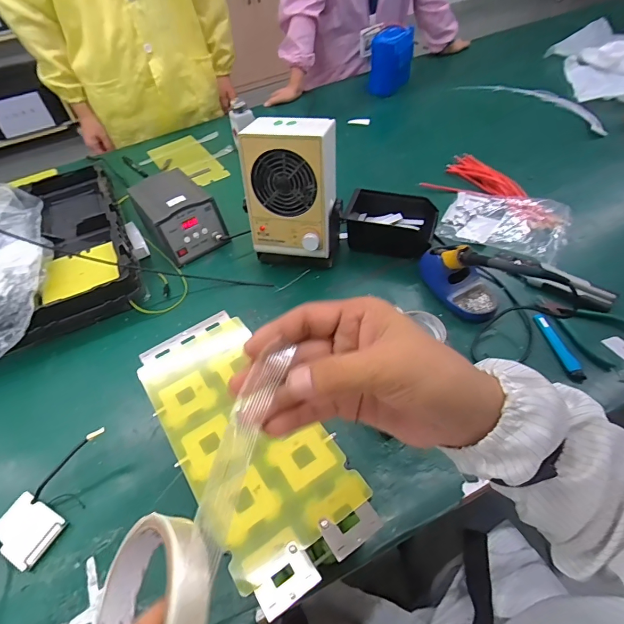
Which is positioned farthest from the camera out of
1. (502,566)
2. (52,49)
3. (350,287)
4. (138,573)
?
(52,49)

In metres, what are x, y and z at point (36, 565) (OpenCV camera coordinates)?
(-0.326, 0.300, 0.476)

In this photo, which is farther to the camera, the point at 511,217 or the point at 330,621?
the point at 511,217

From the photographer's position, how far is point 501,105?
111.0 centimetres

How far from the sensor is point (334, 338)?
0.251 m

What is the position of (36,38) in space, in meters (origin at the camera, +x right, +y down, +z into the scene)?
(-0.676, -0.672, 0.987)

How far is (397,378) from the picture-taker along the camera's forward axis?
0.214 metres

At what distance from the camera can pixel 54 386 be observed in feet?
2.156

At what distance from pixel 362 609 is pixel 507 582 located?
0.195m

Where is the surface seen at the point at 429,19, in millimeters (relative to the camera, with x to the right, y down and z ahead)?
(342, -852, 1173)

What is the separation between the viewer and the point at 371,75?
1.185 metres

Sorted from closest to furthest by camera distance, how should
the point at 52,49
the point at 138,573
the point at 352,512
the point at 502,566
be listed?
the point at 138,573 → the point at 352,512 → the point at 502,566 → the point at 52,49

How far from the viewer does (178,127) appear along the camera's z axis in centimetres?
116.0

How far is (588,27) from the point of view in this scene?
43.90 inches

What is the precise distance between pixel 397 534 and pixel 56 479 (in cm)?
44.6

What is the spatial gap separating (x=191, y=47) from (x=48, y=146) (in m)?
1.728

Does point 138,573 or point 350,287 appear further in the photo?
point 350,287

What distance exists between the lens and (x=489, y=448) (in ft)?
0.812

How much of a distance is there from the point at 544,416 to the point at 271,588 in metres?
0.251

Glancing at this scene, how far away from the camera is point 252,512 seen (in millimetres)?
367

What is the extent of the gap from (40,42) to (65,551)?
1.144 meters

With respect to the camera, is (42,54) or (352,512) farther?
(42,54)

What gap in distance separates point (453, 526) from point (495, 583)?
0.113 meters
